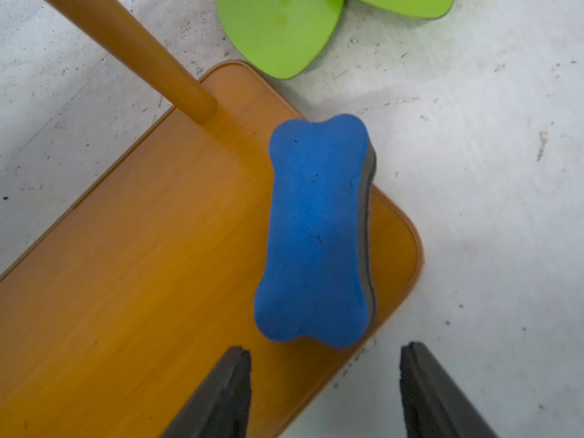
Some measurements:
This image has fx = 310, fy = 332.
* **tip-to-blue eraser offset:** 0.3cm left; 1.6cm up; 0.8cm forward
